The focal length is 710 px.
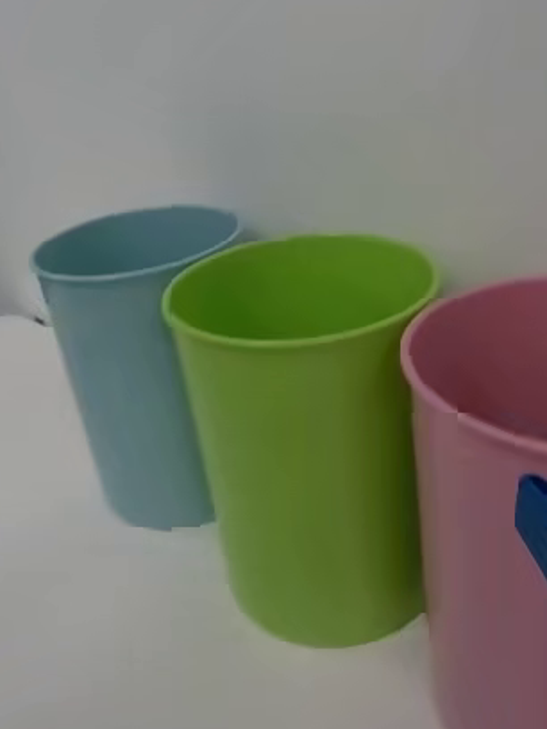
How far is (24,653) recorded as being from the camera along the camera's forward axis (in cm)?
47.8

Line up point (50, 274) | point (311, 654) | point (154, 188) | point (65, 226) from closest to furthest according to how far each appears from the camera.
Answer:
point (311, 654), point (50, 274), point (154, 188), point (65, 226)

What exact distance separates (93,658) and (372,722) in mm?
182

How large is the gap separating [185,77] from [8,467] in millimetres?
394

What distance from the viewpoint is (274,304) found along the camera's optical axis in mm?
490

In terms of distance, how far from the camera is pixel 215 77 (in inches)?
21.39

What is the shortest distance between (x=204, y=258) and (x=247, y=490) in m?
0.151

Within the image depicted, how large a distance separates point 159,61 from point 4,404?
16.24 inches

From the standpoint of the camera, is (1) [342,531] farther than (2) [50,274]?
No

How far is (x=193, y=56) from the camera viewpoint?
54.8cm

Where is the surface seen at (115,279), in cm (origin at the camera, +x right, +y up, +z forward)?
(-10.4, 5.6, 45.6)

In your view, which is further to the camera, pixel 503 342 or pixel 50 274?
pixel 50 274

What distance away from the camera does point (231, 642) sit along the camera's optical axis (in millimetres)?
467

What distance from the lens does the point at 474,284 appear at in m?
0.469

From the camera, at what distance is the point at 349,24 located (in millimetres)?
445

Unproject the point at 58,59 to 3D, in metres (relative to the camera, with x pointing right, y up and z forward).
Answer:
(-0.216, 0.305, 0.672)

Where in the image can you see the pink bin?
[538,585]

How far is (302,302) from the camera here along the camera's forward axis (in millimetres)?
493
